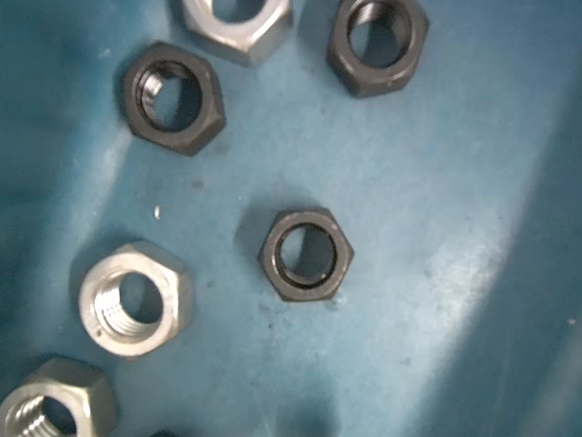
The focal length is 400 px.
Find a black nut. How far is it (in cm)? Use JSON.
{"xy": [162, 63], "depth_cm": 9.1}
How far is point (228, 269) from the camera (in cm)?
10.1
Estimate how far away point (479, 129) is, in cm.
10.0
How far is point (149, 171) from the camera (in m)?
0.098
